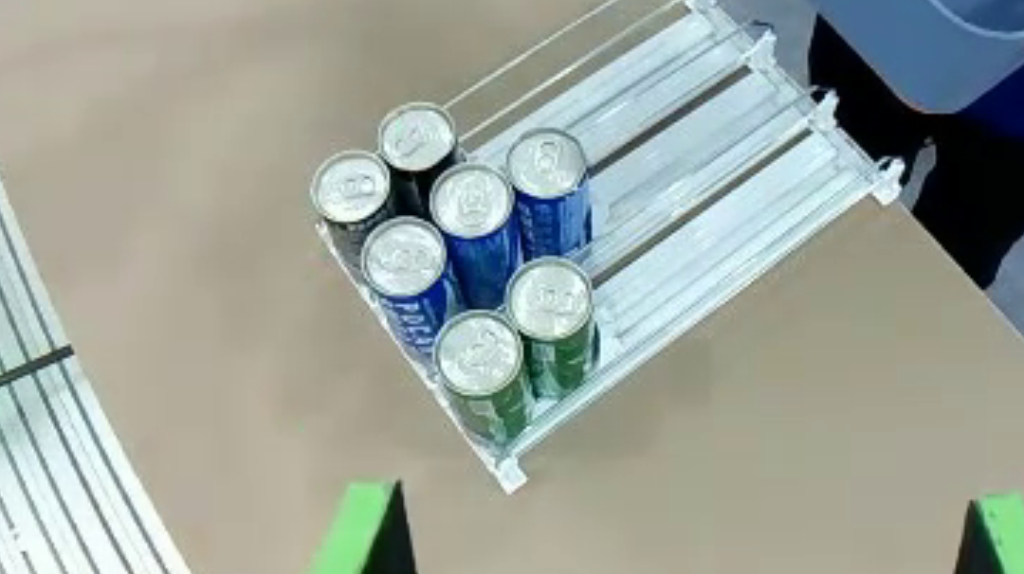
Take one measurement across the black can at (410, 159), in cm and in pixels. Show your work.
Physical size: about 4.6 cm
Edges: (385, 159), (456, 159)
Size in the image = 456 - 385 = 71 px
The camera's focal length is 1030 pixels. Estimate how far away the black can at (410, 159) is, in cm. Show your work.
Depth = focal length * physical size / size in the image = 1030 * 4.6 / 71 = 66.7 cm
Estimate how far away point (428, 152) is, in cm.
64.6
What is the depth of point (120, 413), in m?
0.69
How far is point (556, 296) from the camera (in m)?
0.60
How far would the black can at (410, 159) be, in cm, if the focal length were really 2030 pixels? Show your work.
Depth = focal length * physical size / size in the image = 2030 * 4.6 / 71 = 131.5 cm
